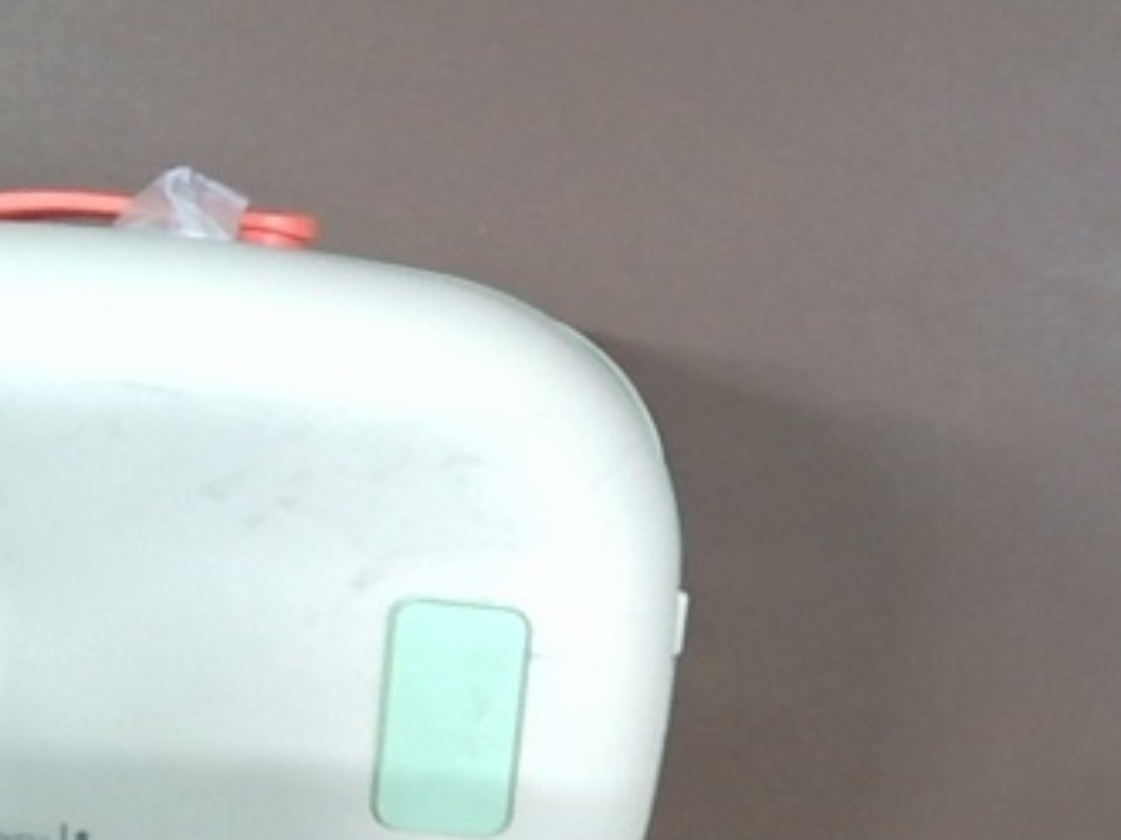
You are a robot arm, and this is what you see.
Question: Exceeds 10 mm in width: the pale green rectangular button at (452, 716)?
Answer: yes

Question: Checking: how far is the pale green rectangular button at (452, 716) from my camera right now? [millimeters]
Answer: 242

